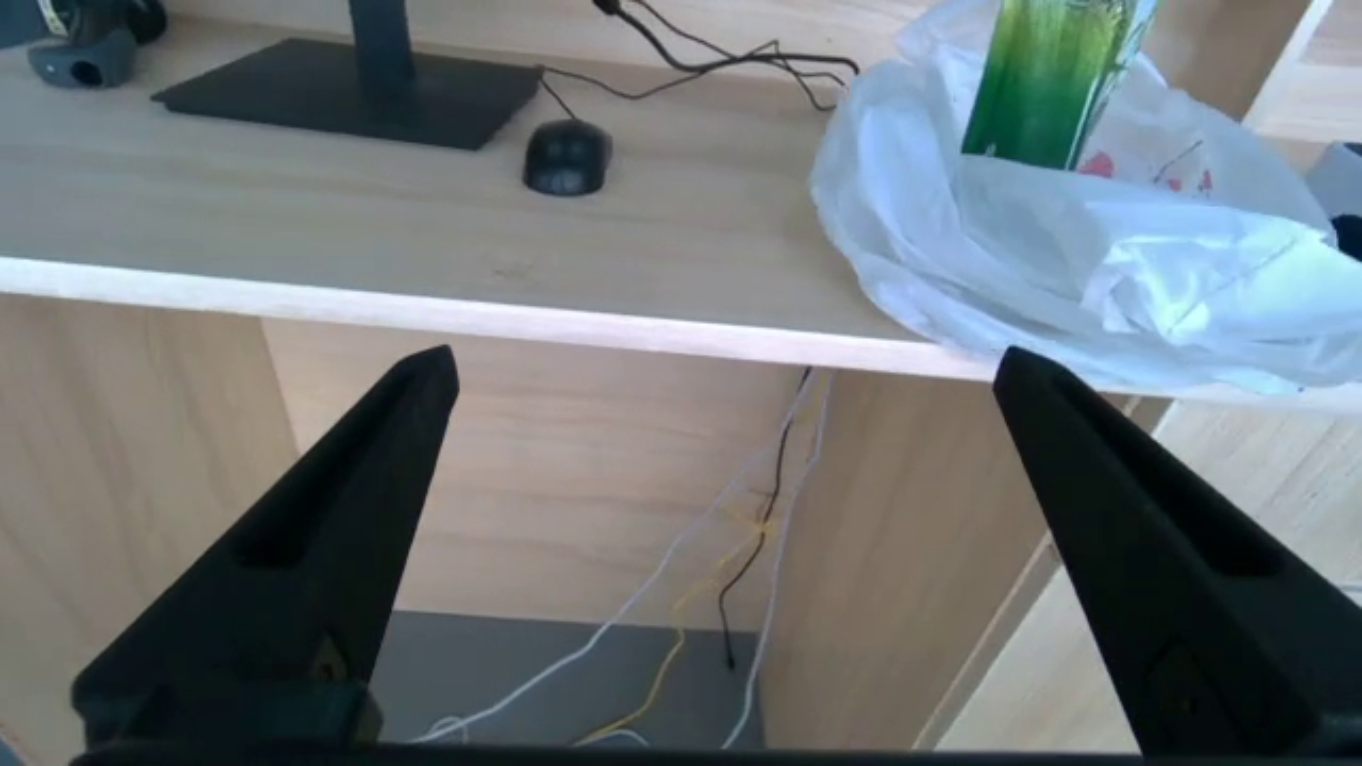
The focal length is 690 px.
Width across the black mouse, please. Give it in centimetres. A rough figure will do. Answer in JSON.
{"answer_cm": 5}
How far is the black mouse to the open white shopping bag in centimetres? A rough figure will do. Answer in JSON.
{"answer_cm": 27}
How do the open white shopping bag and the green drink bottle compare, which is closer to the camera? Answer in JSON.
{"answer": "open white shopping bag"}
